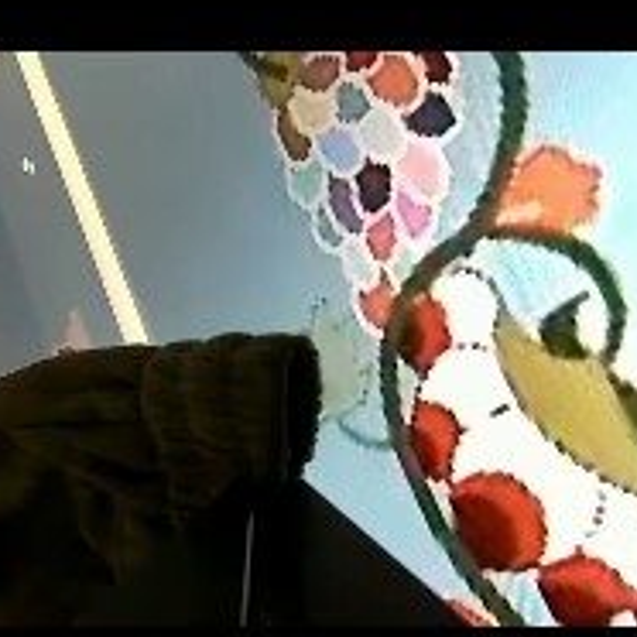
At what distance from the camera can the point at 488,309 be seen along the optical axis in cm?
22.1

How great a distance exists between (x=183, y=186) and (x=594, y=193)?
0.159 m

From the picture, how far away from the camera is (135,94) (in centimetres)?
32.3

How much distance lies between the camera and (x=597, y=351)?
0.202 m

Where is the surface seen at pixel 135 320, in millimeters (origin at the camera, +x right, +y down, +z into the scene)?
(-77, 1, 329)

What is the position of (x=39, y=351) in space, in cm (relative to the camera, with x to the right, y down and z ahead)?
(-13.9, 1.6, 38.1)

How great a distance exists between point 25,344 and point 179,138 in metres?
0.152

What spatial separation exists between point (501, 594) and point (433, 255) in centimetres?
9.7

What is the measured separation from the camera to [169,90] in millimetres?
309

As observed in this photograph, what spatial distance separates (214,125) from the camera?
0.292 meters

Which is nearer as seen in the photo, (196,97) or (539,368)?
(539,368)

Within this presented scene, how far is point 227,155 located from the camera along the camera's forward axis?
11.34 inches

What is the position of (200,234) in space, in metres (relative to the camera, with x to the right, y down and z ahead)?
(-0.045, -0.032, 0.300)

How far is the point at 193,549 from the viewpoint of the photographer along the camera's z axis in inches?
4.70

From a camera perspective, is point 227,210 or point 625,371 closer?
point 625,371

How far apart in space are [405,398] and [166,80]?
161 mm

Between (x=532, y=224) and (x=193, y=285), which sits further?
(x=193, y=285)

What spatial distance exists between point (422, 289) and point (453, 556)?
0.257ft

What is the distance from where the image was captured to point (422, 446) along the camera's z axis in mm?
235

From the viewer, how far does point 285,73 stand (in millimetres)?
268

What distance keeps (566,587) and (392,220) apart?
0.113 meters
